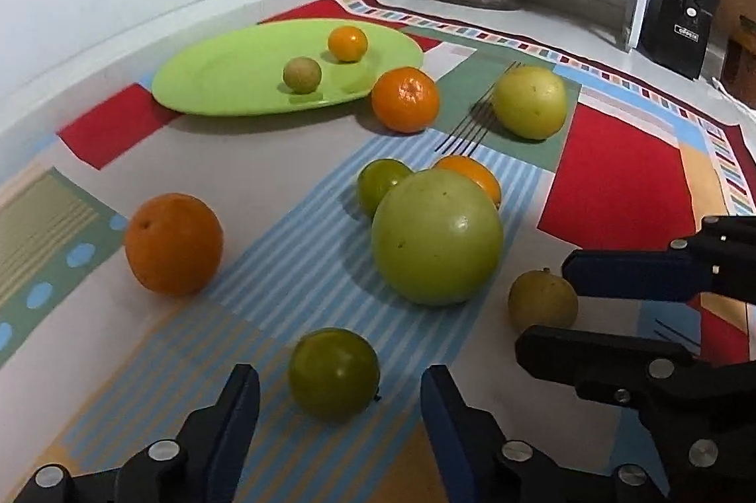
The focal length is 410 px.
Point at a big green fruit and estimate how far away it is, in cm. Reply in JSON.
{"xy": [437, 238], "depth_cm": 12.5}
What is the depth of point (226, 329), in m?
0.15
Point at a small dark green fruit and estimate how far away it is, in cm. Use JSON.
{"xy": [335, 373], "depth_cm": 11.0}
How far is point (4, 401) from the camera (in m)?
0.12
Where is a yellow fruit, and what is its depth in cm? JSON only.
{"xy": [531, 102], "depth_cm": 20.2}
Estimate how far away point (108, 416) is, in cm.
12.4
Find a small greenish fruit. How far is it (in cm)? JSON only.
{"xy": [303, 74], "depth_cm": 25.5}
